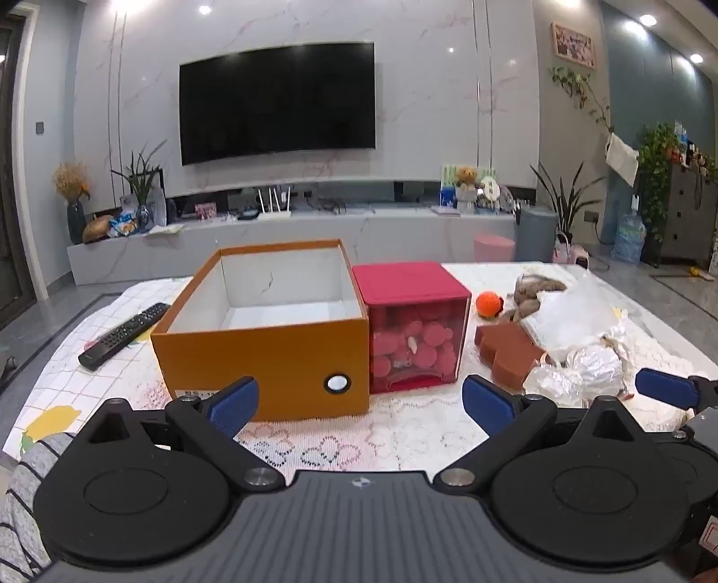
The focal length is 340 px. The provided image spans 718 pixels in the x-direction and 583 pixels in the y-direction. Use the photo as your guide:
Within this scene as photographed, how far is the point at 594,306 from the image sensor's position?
39.9 cm

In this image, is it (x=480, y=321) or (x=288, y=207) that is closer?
(x=480, y=321)

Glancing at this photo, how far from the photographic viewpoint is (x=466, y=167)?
1956 mm

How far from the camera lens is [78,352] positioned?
432mm

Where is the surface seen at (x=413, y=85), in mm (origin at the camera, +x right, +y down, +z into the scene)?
(323, -1317, 1745)

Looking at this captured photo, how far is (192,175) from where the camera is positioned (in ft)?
6.128

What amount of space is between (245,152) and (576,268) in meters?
1.782

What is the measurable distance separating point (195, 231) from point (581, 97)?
2851 mm

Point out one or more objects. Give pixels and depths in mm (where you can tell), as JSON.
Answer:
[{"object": "brown plush", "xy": [534, 289], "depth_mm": 481}, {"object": "orange knitted ball", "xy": [489, 304], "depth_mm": 524}, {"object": "brown heart-shaped sponge", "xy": [510, 352], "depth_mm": 389}, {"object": "black remote", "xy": [124, 337], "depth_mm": 464}, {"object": "clear plastic bag", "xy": [570, 314]}, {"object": "lace-covered table", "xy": [359, 435]}]

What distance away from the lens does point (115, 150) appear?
66.81 inches

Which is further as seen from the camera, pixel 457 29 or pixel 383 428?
pixel 457 29

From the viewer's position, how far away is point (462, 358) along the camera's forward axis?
439 mm

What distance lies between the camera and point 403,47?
1632mm

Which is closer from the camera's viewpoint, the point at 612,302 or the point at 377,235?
the point at 612,302

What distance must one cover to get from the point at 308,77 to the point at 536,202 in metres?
1.736

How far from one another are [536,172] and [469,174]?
531 mm

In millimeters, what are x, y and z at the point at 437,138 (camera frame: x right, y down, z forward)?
(484, -1014, 1901)

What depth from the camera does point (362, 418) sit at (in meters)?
0.344
